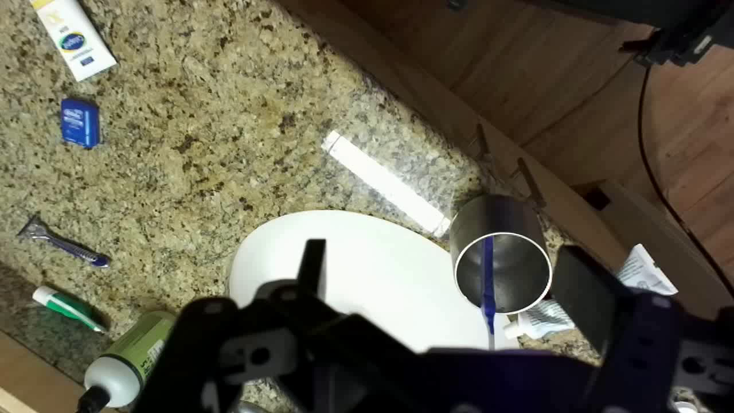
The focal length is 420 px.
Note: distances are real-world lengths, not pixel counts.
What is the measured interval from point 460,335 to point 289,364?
0.46 metres

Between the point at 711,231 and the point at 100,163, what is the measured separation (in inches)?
59.63

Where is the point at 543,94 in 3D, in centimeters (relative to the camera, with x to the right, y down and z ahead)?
(50.2, -32.4, 119.5)

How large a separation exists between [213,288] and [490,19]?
1017mm

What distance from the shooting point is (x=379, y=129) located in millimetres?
446

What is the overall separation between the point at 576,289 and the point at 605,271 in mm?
13

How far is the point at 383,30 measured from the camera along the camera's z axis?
4.016 ft

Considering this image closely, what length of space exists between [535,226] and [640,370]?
0.32 metres

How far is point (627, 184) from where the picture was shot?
48.39 inches

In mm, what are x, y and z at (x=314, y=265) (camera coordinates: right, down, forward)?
(-17, 18, 133)

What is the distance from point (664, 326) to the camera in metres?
0.10

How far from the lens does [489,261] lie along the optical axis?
1.290 ft

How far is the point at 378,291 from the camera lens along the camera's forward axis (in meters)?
0.53

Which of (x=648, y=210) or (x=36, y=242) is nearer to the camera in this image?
(x=36, y=242)

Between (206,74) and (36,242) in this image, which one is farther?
(36,242)

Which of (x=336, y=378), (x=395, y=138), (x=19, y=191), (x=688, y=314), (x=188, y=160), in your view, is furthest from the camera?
(x=19, y=191)

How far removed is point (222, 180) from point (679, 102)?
1.20 m

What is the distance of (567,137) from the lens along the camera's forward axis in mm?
1220

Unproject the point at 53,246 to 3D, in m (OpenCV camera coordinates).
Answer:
(-0.453, 0.056, 0.609)

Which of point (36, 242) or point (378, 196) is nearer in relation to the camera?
point (378, 196)

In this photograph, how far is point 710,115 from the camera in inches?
43.84

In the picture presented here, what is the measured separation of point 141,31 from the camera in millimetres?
458

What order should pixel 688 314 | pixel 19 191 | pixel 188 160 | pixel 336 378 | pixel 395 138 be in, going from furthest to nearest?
pixel 19 191, pixel 188 160, pixel 395 138, pixel 688 314, pixel 336 378
